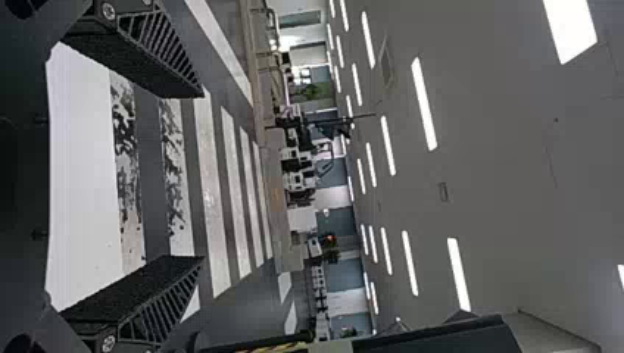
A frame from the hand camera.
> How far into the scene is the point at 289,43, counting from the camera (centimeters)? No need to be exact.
Somewhere near 1310 cm.
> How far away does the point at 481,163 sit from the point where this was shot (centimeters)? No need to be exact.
Approximately 306 cm.
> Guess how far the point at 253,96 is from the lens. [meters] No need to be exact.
That's 6.78 m.
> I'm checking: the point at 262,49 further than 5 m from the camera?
Yes.
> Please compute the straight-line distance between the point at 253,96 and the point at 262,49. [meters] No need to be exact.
approx 2.37 m
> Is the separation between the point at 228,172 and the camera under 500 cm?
Yes.
